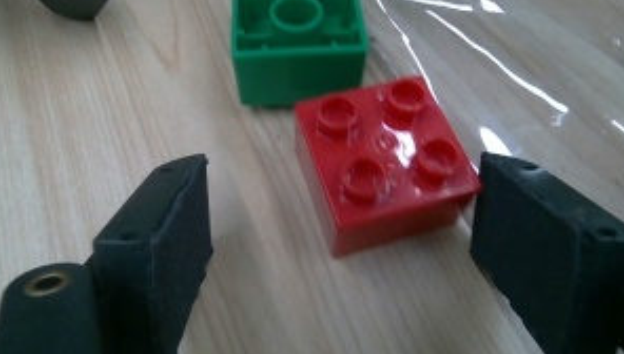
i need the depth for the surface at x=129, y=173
0.115 m.
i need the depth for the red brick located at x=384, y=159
0.095 m.
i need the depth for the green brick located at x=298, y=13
0.113 m.
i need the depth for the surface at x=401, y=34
0.138 m.
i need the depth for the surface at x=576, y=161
0.118 m.
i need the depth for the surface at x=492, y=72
0.131 m.
